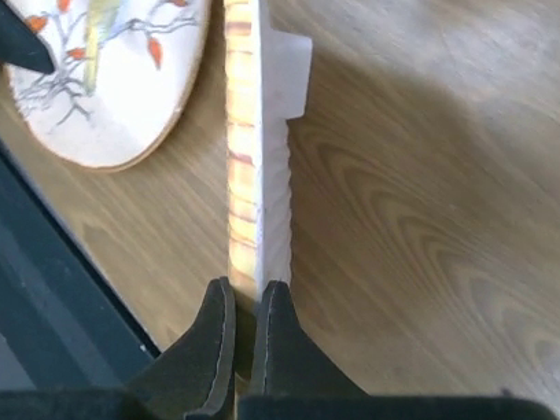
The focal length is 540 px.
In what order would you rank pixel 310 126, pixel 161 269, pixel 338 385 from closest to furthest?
pixel 338 385 < pixel 310 126 < pixel 161 269

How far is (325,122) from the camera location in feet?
0.984

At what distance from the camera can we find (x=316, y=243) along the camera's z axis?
1.010 ft

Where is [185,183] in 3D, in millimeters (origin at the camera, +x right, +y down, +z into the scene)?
(-62, -18, 355)

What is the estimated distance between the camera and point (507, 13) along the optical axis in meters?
0.249

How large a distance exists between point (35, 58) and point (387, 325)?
214mm

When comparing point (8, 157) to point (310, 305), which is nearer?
point (310, 305)

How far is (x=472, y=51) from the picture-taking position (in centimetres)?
25.8

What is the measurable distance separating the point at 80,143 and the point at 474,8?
0.268 metres

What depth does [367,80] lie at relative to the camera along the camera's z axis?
28.7cm

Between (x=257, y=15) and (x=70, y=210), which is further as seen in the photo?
(x=70, y=210)

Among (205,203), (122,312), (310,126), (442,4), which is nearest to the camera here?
(442,4)

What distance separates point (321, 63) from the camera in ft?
0.980

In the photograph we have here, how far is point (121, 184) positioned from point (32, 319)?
0.158 metres

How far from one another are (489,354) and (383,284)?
62 millimetres

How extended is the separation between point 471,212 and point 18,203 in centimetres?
36.5

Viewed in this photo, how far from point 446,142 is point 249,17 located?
165mm

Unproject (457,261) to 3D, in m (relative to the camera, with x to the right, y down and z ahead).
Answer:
(0.088, 0.026, 0.268)

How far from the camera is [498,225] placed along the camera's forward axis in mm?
257

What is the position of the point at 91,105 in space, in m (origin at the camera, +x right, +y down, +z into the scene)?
(-0.134, -0.074, 0.382)

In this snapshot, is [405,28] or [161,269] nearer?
[405,28]

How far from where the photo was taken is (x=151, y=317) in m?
0.379

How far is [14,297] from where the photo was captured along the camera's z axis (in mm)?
461
